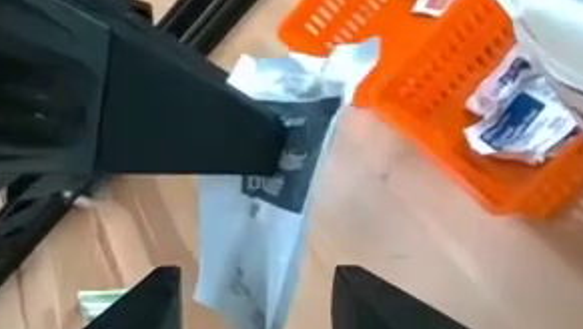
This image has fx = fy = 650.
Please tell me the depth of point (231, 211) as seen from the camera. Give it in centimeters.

13.5 cm.

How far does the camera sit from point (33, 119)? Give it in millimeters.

129 mm.

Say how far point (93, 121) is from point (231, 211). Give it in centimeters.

3.4 cm.

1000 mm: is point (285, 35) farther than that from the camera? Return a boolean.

False

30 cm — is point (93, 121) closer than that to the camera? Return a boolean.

True

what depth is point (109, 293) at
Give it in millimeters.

536 mm.

